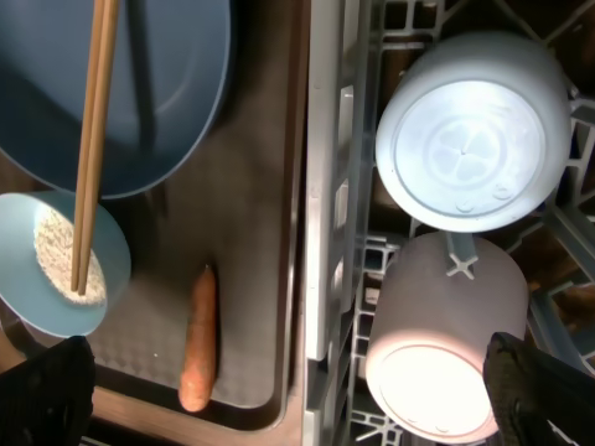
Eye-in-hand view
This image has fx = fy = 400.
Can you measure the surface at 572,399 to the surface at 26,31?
34.0 cm
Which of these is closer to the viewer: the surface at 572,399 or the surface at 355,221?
the surface at 572,399
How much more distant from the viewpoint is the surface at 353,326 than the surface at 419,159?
11.2 cm
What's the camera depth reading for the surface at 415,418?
16.8 cm
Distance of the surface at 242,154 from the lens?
26.0 cm
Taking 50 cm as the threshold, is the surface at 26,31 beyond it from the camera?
no
